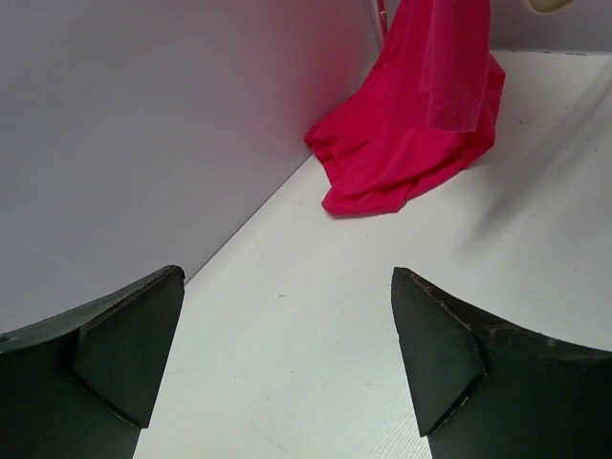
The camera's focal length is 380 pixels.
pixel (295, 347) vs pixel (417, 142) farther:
pixel (417, 142)
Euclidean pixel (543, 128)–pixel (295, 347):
0.465 meters
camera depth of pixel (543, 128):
0.532 meters
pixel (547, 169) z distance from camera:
0.491 meters
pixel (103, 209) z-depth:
0.504 meters
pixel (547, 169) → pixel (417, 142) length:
0.176 meters
